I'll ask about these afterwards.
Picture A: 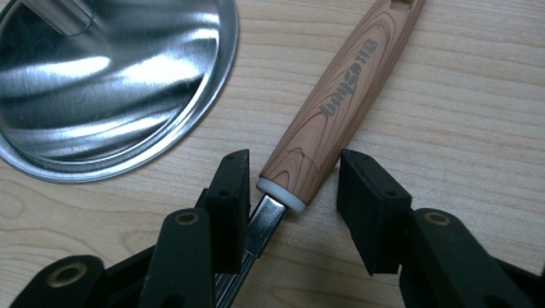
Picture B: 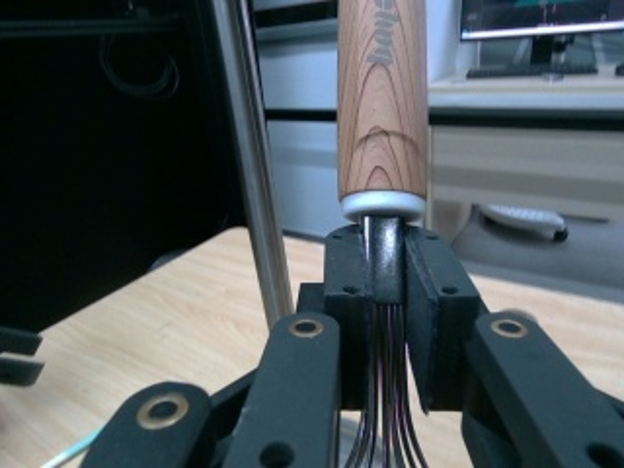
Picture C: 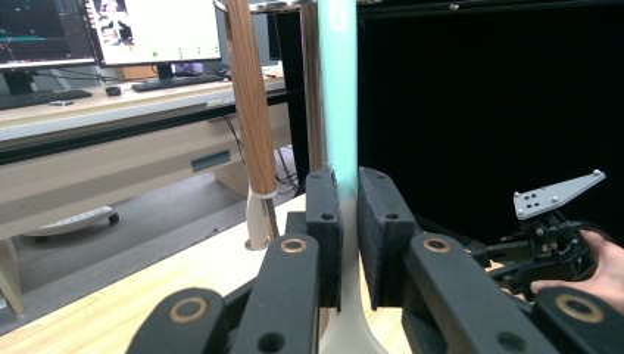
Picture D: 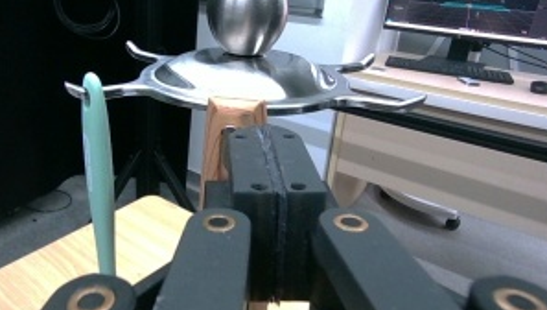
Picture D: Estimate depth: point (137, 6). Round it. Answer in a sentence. The depth of point (137, 6) is 1.47 m.
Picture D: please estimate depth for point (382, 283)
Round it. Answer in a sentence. The distance from the camera to point (382, 283) comes out to 0.06 m.
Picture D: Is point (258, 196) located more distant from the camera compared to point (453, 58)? Nope
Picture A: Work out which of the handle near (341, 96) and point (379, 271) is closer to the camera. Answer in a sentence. In the depth comparison of the handle near (341, 96) and point (379, 271), the closer one is point (379, 271).
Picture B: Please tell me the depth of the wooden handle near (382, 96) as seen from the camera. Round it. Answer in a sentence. The wooden handle near (382, 96) is at a depth of 0.11 m.
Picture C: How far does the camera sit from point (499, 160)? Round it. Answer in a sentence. The distance from the camera to point (499, 160) is 0.94 m.
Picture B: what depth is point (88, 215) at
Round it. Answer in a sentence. Looking through the camera, point (88, 215) is about 1.60 m away.
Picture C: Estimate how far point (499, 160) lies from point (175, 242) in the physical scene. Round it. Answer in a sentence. The Euclidean distance from point (175, 242) to point (499, 160) measures 1.48 m.
